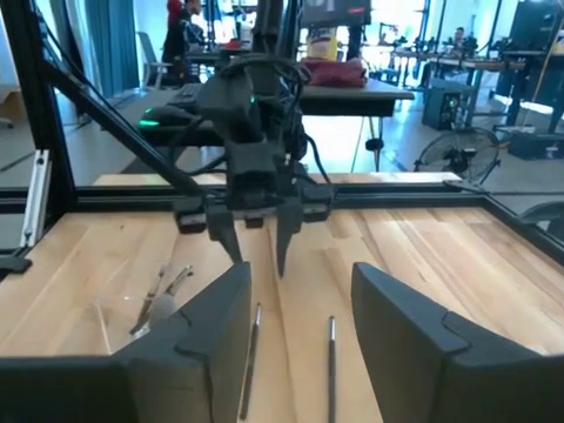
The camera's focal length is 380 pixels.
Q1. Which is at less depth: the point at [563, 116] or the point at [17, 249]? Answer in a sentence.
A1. Of the point at [17, 249] and the point at [563, 116], the one nearer the lens is the point at [17, 249].

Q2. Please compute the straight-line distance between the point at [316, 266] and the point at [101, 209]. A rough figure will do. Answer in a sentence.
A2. Going straight from the point at [316, 266] to the point at [101, 209] covers 0.37 m.

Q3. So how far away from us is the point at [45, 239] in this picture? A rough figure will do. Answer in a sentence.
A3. Measured from the camera, the point at [45, 239] is 0.53 m away.

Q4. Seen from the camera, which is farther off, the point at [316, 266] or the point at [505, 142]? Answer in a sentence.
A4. As for the point at [316, 266] and the point at [505, 142], the farther away is the point at [505, 142].

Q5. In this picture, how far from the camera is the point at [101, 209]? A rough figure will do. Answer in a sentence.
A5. Measured from the camera, the point at [101, 209] is 0.62 m away.

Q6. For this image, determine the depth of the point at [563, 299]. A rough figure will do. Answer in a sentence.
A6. The distance from the camera to the point at [563, 299] is 0.45 m.

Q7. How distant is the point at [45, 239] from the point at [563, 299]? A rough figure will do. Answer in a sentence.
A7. The distance separating the point at [563, 299] and the point at [45, 239] is roughly 0.68 m.

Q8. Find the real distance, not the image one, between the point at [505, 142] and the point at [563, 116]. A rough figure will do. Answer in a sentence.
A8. The distance separating the point at [505, 142] and the point at [563, 116] is roughly 0.87 m.

